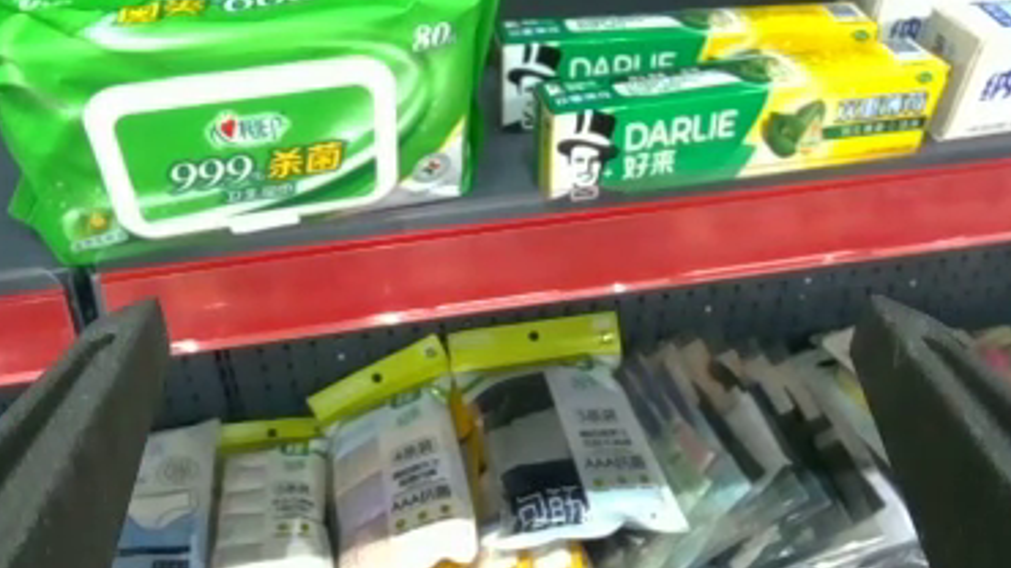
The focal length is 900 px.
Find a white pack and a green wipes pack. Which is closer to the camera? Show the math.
White pack: pixel (271, 539), depth ≈ 81.1 cm
Green wipes pack: pixel (225, 96), depth ≈ 34.5 cm
Depths: 34.5 < 81.1
Closer to the camera: green wipes pack
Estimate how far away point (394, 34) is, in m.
0.344
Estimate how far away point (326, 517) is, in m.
0.847
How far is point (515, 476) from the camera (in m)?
0.854
